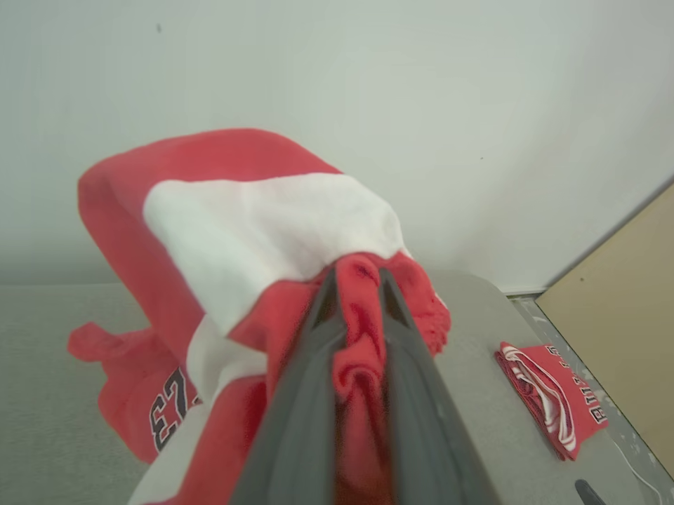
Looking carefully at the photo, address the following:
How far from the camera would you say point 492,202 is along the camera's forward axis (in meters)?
0.80

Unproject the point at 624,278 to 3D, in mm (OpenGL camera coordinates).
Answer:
(1026, -90, -1145)

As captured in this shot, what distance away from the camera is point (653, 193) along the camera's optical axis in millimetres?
1117

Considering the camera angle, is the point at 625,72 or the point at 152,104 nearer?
the point at 152,104

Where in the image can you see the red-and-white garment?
(262, 224)

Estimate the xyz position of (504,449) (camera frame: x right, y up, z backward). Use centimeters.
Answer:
(22.5, -26.4, -42.9)

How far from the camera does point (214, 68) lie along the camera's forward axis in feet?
1.32

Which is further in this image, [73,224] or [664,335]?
[664,335]

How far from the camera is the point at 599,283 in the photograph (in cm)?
120.8

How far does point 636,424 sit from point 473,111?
4.141ft

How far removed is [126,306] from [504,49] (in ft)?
2.12

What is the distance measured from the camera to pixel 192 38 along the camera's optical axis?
1.235 ft

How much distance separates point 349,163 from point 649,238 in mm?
1174

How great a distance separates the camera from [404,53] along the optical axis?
0.47 meters

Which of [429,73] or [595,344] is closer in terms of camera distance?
[429,73]

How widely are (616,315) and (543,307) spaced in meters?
0.26

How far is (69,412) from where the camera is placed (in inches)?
10.97

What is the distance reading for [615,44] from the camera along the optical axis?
590 mm
